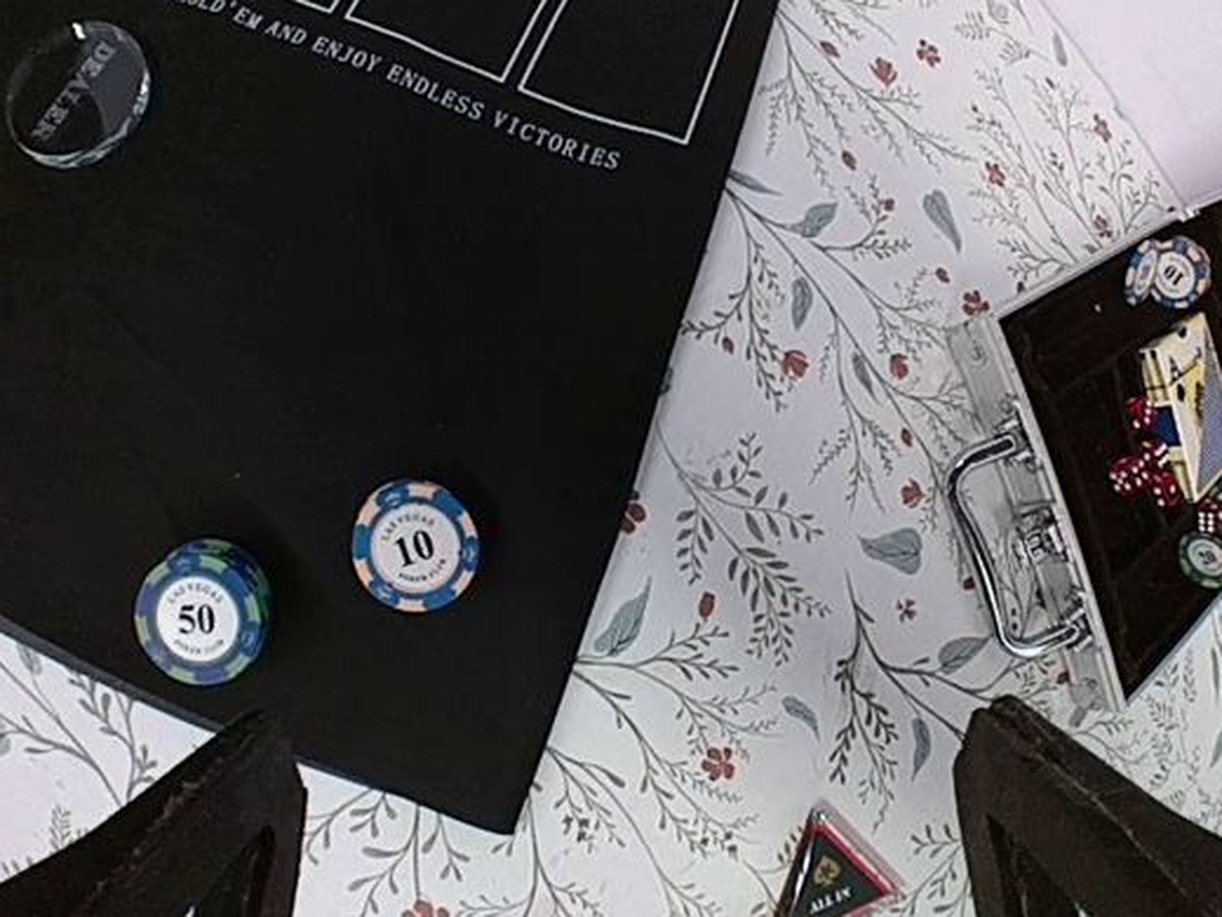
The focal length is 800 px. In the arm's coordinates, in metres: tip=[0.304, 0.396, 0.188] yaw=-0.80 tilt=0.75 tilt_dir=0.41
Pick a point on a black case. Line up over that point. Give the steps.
Black case: pixel (1180, 450)
Where the gripper would land: (469, 636)
Offset right in the image ≈ 0.363 m
Offset up in the image ≈ 0.056 m
Image right, in the arm's axes = (cos(yaw), sin(yaw)) = (cos(-0.80), sin(-0.80)) = (0.697, -0.717)
Image up, in the arm's axes = (-sin(yaw), cos(yaw)) = (0.717, 0.697)
Move = offset right · image right + offset up · image up = 0.363 · (0.697, -0.717) + 0.056 · (0.717, 0.697) = (0.293, -0.221) m
Target = tip + move = (0.304, 0.396) + (0.293, -0.221) = (0.597, 0.175) m
Length of the move = √(0.293² + (-0.221)²) = 0.367 m
Lined up before moving (within 0.02 m)? 0.367 ≥ 0.02, so no
